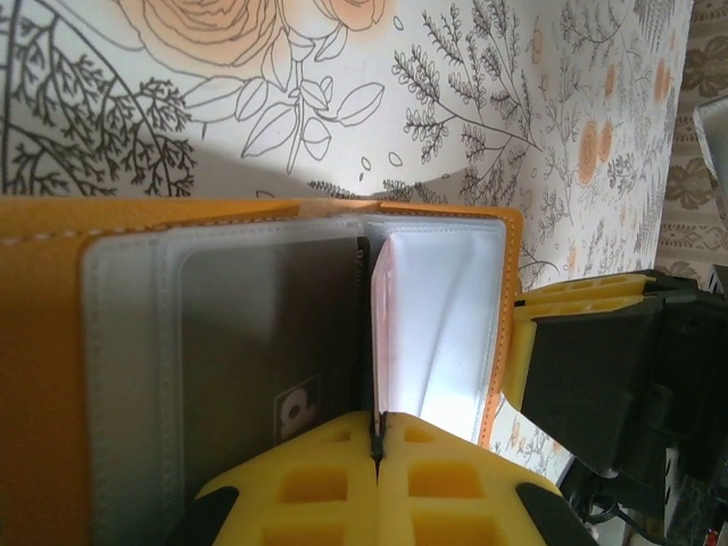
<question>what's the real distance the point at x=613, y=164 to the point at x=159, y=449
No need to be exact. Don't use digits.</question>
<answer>Thirty-six centimetres.</answer>
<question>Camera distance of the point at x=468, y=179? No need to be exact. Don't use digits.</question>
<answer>Seventeen centimetres.</answer>
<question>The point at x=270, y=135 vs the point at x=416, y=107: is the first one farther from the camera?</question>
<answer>No.</answer>
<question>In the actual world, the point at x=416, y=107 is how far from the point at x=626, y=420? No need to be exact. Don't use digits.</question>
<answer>Twelve centimetres.</answer>
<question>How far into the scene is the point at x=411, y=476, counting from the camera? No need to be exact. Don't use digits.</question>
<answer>Seven centimetres.</answer>
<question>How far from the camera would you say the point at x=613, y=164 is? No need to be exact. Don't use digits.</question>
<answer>Thirty-three centimetres.</answer>
